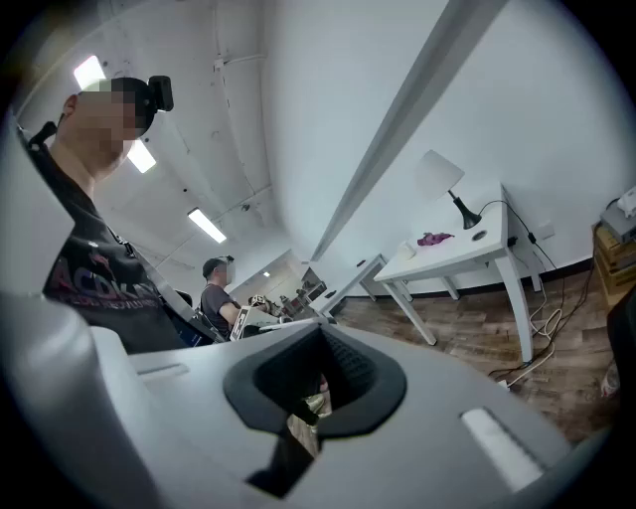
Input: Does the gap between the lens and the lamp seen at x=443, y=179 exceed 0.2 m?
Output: yep
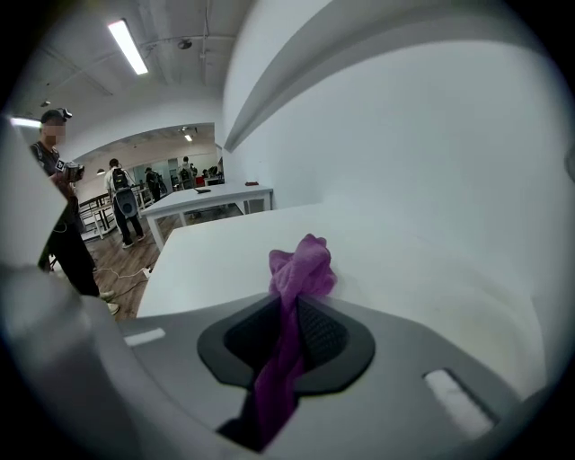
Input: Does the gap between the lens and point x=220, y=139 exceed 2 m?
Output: yep
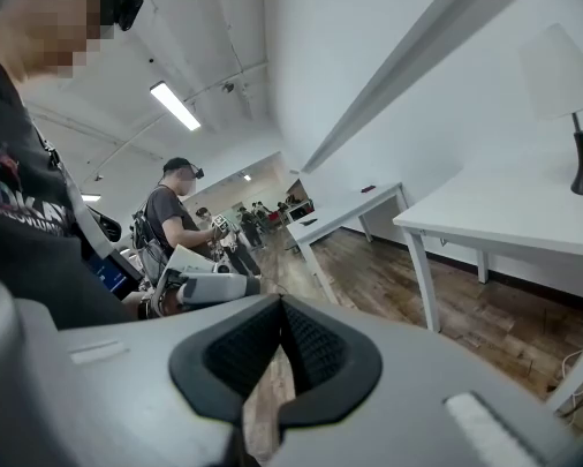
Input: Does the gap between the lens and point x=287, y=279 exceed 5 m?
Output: nope
